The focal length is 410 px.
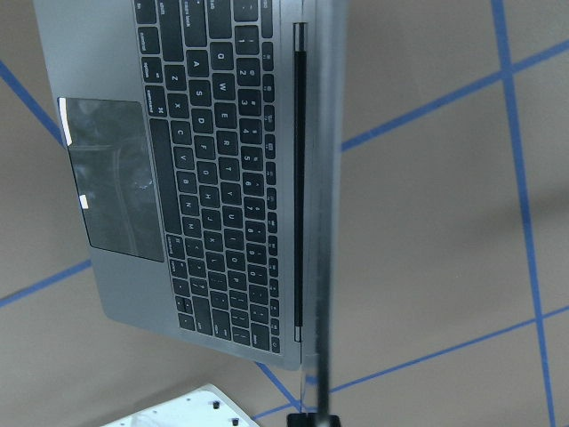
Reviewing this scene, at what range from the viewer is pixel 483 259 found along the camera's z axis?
522 mm

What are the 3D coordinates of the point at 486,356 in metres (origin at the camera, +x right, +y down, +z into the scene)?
(0.318, 0.221, 0.647)

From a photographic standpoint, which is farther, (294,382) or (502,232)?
(294,382)

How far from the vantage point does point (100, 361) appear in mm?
570

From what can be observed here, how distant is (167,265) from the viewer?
1.133 feet

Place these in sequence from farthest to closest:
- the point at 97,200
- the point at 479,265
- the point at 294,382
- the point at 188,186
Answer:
the point at 294,382 → the point at 479,265 → the point at 97,200 → the point at 188,186

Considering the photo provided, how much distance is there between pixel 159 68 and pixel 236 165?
8.0 cm

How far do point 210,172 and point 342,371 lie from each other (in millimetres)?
461

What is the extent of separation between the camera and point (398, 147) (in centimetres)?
42.1

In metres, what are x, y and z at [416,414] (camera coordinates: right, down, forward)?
(0.234, 0.352, 0.730)

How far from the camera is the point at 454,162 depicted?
1.431 ft

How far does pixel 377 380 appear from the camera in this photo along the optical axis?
2.155ft

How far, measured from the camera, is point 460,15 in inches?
13.90

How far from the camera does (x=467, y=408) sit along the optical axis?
73.5cm

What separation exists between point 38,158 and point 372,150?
32.6 centimetres

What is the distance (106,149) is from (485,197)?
0.395 metres

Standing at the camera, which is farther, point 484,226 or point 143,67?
point 484,226

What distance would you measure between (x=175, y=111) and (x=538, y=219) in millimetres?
438

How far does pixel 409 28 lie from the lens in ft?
1.167

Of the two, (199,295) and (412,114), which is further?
(412,114)

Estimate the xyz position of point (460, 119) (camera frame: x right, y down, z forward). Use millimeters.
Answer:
(174, -95, 409)

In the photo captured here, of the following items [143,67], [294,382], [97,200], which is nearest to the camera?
[143,67]

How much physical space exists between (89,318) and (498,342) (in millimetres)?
586
